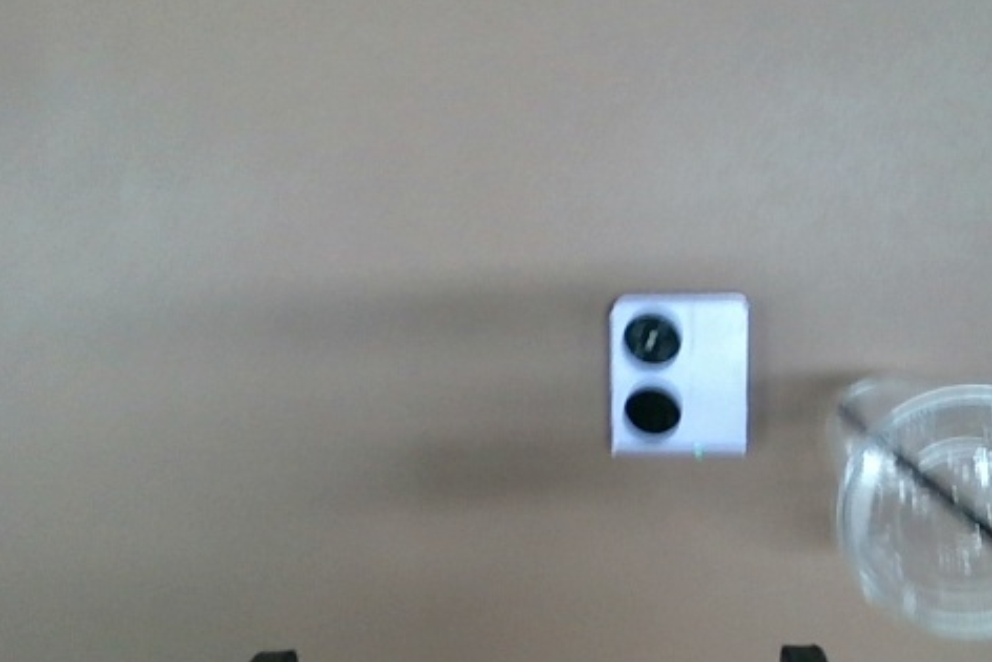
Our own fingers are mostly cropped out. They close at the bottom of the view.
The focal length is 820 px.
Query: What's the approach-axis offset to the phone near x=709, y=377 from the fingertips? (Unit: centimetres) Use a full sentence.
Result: The approach-axis offset between the TCP and the phone near x=709, y=377 is 28.4cm.
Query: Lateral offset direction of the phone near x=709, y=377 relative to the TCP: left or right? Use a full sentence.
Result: In the photo, the phone near x=709, y=377 is found to the right of the gripper.
